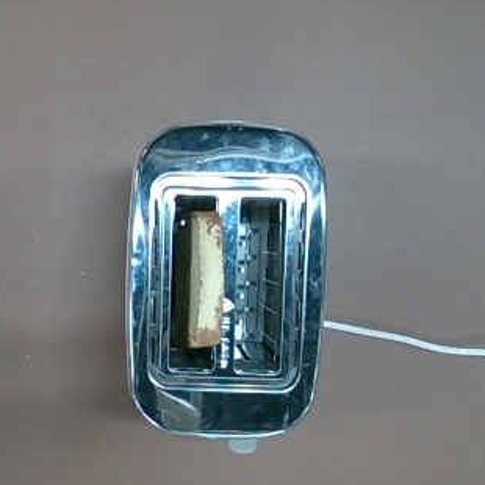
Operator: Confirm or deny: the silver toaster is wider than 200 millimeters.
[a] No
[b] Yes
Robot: a
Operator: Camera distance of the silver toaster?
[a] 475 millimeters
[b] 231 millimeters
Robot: a
